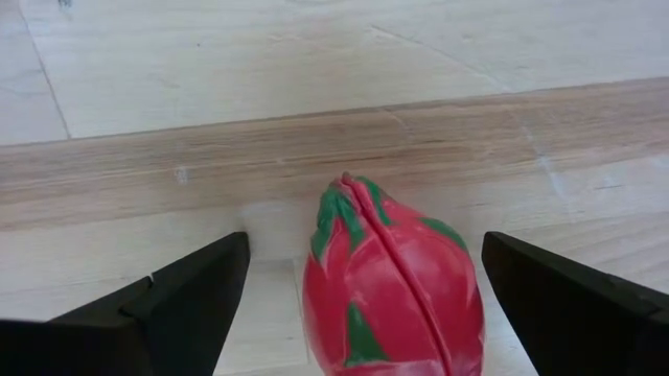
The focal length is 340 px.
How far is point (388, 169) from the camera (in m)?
0.105
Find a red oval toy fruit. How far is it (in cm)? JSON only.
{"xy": [393, 307], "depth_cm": 7.3}
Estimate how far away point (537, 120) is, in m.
0.104
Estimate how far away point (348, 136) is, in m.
0.100
